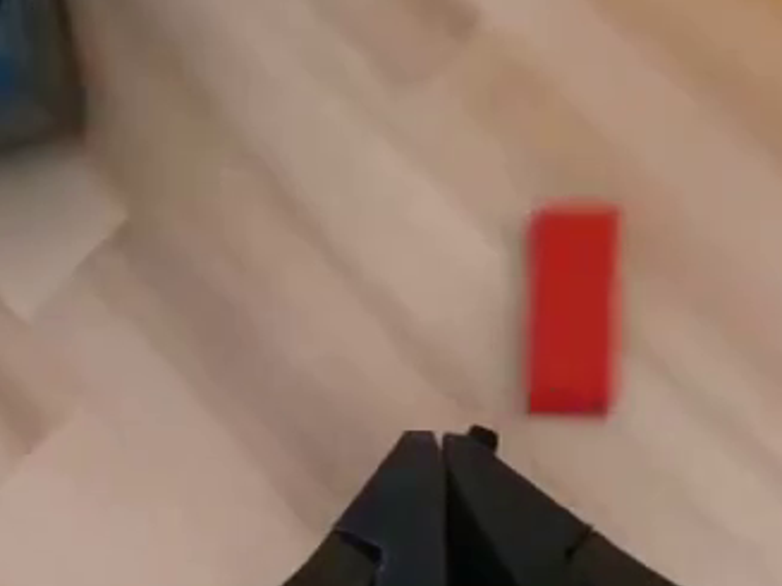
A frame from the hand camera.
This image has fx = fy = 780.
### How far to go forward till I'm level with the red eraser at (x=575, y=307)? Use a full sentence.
The approach-axis offset between the TCP and the red eraser at (x=575, y=307) is 0.071 m.

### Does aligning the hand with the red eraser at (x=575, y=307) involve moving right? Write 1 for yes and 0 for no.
1

